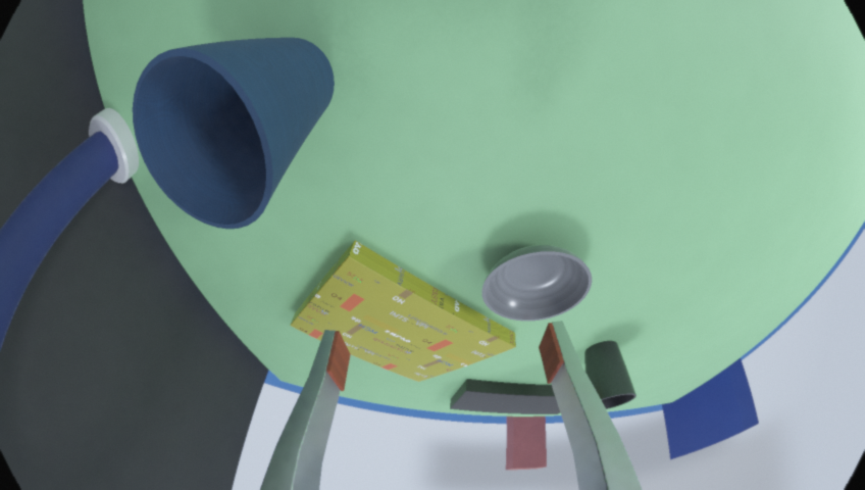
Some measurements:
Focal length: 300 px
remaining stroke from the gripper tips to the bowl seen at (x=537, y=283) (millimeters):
110
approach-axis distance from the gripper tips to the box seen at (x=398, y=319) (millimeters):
113
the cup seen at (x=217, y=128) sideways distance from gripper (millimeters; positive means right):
-132
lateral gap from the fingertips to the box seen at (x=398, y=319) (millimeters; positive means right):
-40
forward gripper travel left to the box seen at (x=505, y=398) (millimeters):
118
